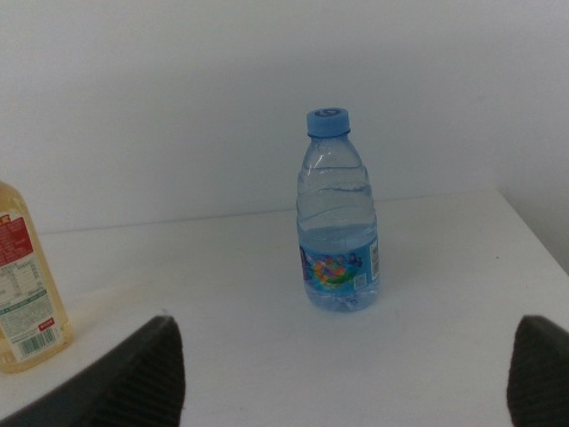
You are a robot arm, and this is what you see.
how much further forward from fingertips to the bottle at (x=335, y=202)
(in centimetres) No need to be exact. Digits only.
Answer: 29
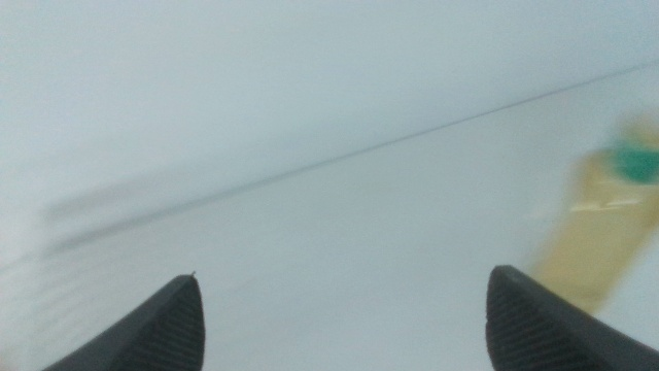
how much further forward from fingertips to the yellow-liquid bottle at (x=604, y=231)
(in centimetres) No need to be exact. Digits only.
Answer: 18
